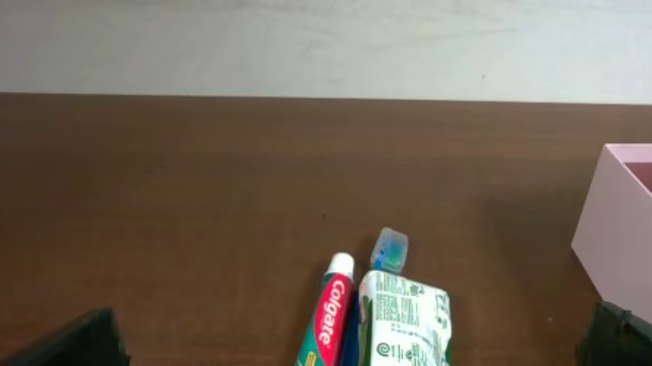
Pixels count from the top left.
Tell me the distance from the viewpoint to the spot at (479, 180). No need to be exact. 449 mm
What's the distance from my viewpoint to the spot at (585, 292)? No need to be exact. 325 mm
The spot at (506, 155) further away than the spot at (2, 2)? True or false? False
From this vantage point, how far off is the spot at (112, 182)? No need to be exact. 461 mm
